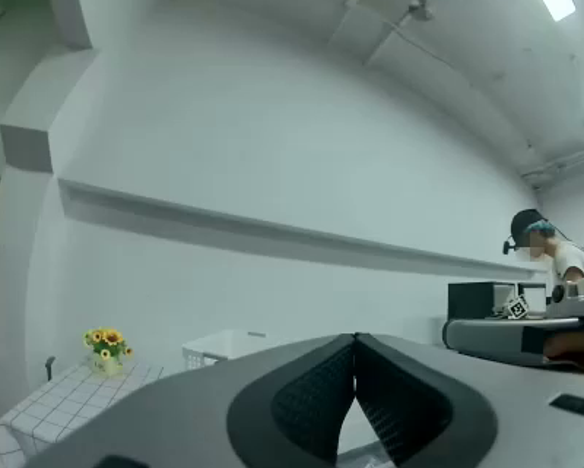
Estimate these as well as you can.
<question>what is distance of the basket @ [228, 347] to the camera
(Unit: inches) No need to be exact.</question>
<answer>approx. 38 in</answer>
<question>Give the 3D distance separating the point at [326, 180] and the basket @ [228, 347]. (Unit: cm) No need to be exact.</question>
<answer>approx. 98 cm</answer>
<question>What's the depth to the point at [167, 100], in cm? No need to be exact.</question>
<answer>approx. 108 cm</answer>
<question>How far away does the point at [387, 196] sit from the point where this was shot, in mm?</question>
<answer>approx. 1310 mm</answer>
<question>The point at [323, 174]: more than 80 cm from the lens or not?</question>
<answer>yes</answer>
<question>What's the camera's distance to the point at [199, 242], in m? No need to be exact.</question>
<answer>approx. 1.17 m</answer>
